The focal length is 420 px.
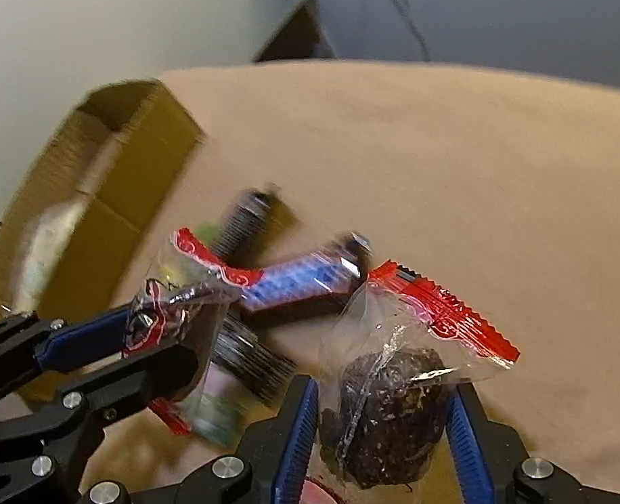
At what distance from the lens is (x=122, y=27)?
0.429m

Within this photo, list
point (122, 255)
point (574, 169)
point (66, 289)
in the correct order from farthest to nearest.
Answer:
1. point (122, 255)
2. point (66, 289)
3. point (574, 169)

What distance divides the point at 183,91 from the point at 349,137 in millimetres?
230

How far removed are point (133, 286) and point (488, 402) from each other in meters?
0.251

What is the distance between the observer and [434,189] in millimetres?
222

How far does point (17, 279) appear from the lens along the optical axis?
0.306 meters

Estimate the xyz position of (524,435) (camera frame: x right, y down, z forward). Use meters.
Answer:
(0.089, 0.077, 0.147)

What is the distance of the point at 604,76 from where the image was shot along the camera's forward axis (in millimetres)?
518

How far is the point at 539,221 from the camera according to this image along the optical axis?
0.615 ft

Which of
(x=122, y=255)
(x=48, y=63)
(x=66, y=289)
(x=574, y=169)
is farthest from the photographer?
(x=48, y=63)

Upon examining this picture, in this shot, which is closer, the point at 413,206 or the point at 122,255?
the point at 413,206

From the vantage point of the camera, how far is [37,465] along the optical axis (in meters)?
0.086

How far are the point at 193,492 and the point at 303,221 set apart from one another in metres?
0.193

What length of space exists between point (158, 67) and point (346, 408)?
532 millimetres

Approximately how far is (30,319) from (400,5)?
0.718 m

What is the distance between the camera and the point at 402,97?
265 millimetres

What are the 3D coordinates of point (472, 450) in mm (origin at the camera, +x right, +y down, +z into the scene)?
(34, 43, 78)

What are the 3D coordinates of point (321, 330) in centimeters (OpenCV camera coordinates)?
(0.6, 4.0, 21.2)

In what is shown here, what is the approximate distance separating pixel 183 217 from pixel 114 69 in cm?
29.1

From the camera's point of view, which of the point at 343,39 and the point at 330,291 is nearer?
the point at 330,291

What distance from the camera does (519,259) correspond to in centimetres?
18.4

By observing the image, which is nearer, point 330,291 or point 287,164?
point 330,291

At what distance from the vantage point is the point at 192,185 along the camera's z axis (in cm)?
31.5
